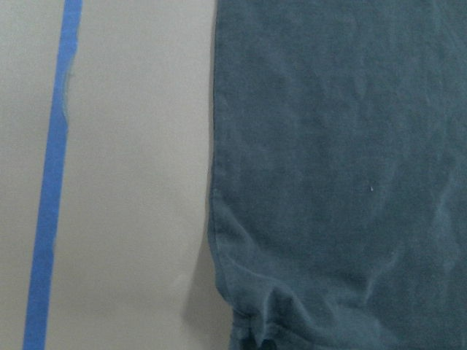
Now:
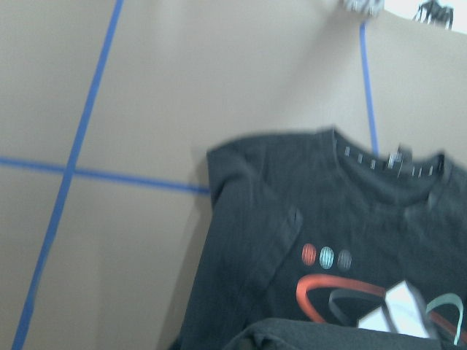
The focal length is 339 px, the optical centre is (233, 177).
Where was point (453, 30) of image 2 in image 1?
out of view
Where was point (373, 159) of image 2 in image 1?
out of view
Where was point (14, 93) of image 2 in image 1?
out of view
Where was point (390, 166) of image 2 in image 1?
out of view
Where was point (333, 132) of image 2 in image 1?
out of view
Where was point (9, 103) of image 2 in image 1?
out of view
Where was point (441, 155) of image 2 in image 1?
out of view
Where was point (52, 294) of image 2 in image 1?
out of view
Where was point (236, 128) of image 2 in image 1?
out of view
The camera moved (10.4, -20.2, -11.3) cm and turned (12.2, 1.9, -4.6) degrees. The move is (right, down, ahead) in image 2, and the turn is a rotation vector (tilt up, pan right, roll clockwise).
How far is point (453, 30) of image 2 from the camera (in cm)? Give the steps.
Same point in image 1: out of view, so can't triangulate
Depth by eye ≈ 64.0 cm
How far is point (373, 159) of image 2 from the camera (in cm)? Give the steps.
Same point in image 1: out of view, so can't triangulate
Depth by eye ≈ 47.1 cm
